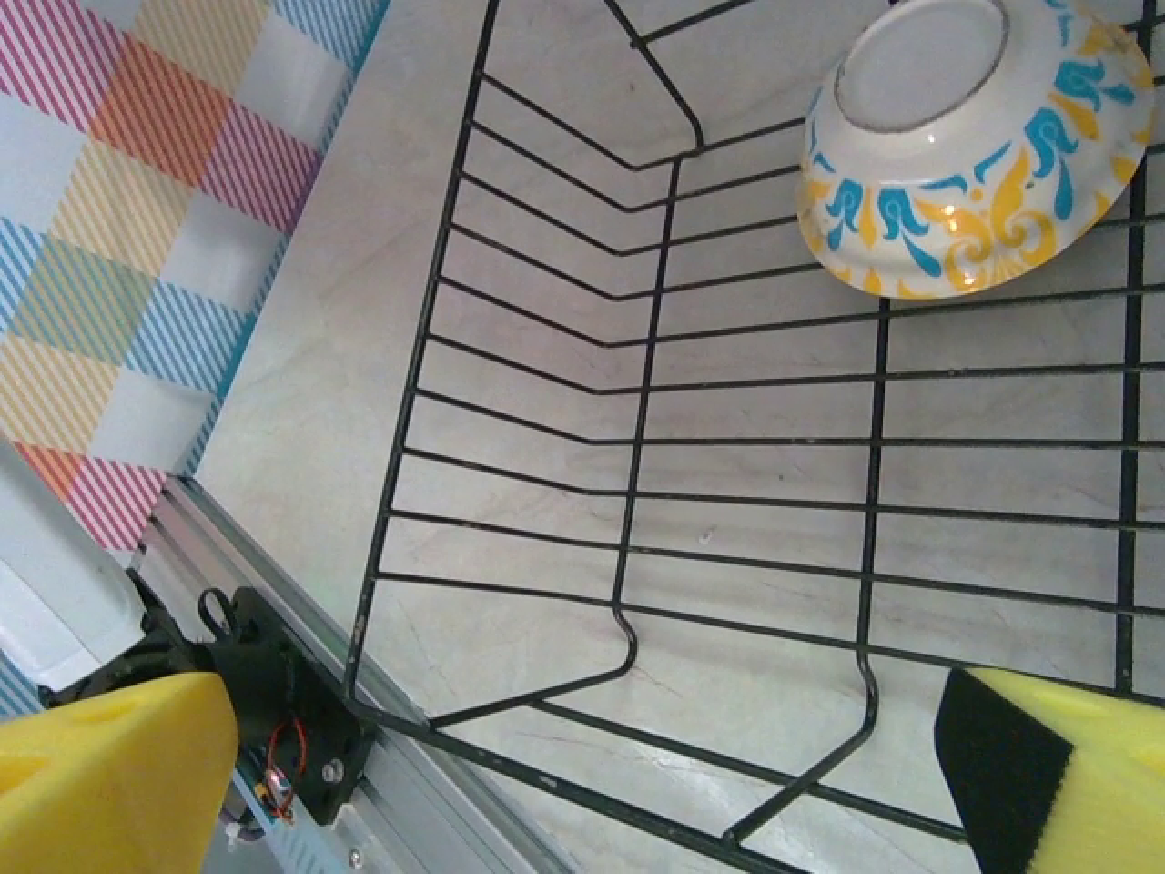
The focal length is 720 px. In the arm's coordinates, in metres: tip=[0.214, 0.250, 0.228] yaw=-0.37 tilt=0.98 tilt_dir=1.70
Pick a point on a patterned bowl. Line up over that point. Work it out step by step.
Patterned bowl: pixel (976, 132)
Going straight down, the gripper lands at: (935, 702)
Error right in the image: about 0.057 m
Error up in the image: about 0.167 m
Image right, in the arm's axes = (cos(yaw), sin(yaw)) = (cos(-0.37), sin(-0.37)) = (0.932, -0.362)
Image up, in the arm's axes = (-sin(yaw), cos(yaw)) = (0.362, 0.932)
Move = error right * image right + error up * image up = 0.057 * (0.932, -0.362) + 0.167 * (0.362, 0.932) = (0.114, 0.135) m
Goal = tip + move = (0.214, 0.250) + (0.114, 0.135) = (0.328, 0.385) m
Length of the move = sqrt(0.114^2 + 0.135^2) = 0.177 m
Lined up to begin with (within 0.02 m)? 0.177 >= 0.02, so no
